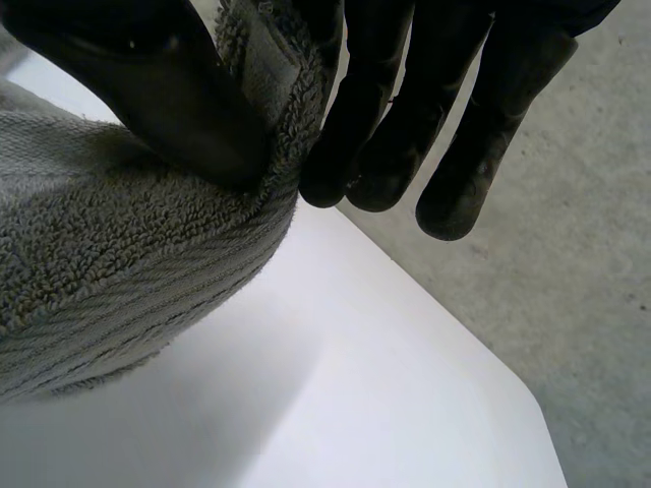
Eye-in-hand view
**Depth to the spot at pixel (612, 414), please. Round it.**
I'd estimate 63 centimeters.

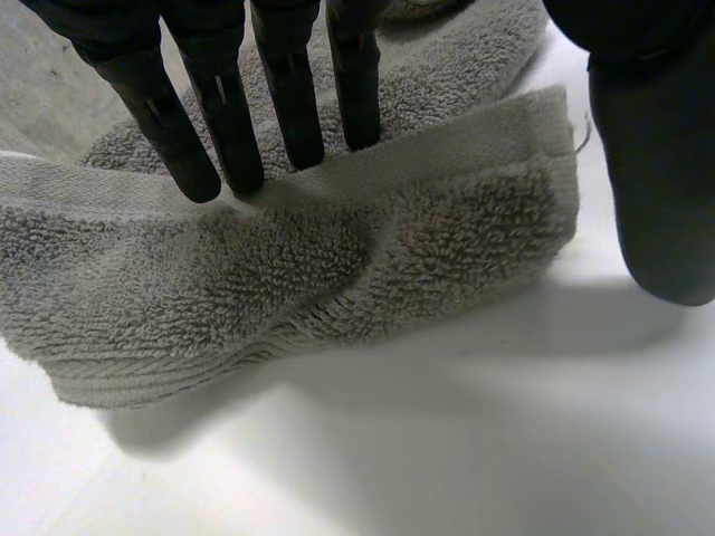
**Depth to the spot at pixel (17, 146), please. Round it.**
I'd estimate 57 centimeters.

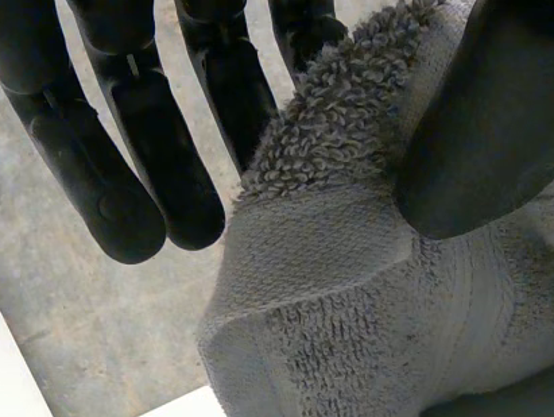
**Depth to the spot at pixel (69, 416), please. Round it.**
I'd estimate 59 centimeters.

